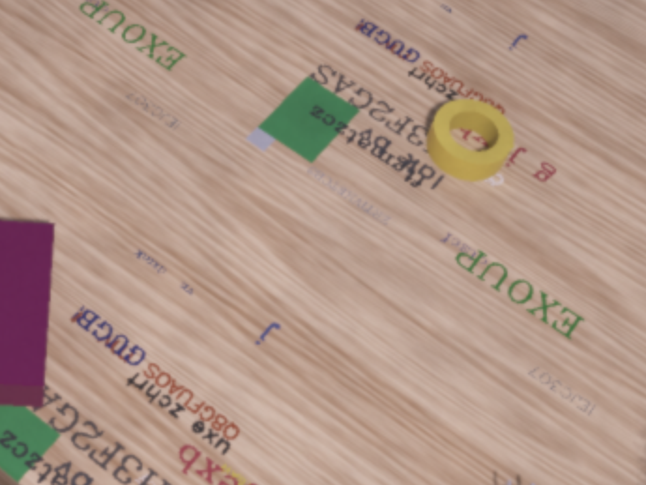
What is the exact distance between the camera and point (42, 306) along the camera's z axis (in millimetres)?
721

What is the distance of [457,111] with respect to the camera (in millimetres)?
865

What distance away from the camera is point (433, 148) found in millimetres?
858

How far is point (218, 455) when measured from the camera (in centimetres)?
72.7

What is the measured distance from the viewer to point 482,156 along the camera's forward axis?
0.849m
